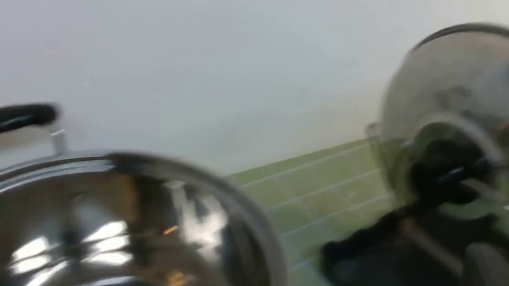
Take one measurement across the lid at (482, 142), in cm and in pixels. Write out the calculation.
Actual size ≈ 14.5 cm
Edge pixels: (482, 25), (482, 214)
Size in the image = 214 − 25 = 189 px
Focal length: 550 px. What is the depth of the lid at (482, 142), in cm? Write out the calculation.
Depth = focal length × actual size / size in the image = 550 × 14.5 / 189 = 42.2 cm
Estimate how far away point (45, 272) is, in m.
0.449
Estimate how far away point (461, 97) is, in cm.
42.5
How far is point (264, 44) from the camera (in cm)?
55.2
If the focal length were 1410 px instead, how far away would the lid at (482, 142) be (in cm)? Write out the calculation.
Depth = focal length × actual size / size in the image = 1410 × 14.5 / 189 = 108.2 cm
